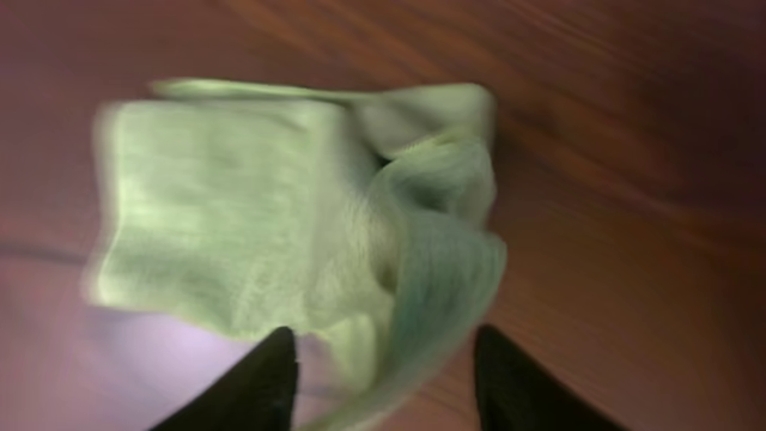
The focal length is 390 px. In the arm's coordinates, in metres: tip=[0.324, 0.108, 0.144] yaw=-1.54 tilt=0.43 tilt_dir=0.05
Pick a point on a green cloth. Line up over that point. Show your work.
Green cloth: at (299, 198)
Where the gripper would land: (383, 276)
Offset right in the image: about -0.052 m
Offset up in the image: about 0.045 m
Image right, in the arm's axes = (cos(yaw), sin(yaw)) = (cos(-1.54), sin(-1.54)) = (0.031, -1.000)
Image up, in the arm's axes = (-sin(yaw), cos(yaw)) = (1.000, 0.031)
Move = offset right * image right + offset up * image up = -0.052 * (0.031, -1.000) + 0.045 * (1.000, 0.031) = (0.043, 0.053) m
Goal = tip + move = (0.324, 0.108) + (0.043, 0.053) = (0.367, 0.161) m
Distance to move = sqrt(0.043^2 + 0.053^2) = 0.068 m
Lined up already (within 0.02 m)? 0.068 >= 0.02, so no
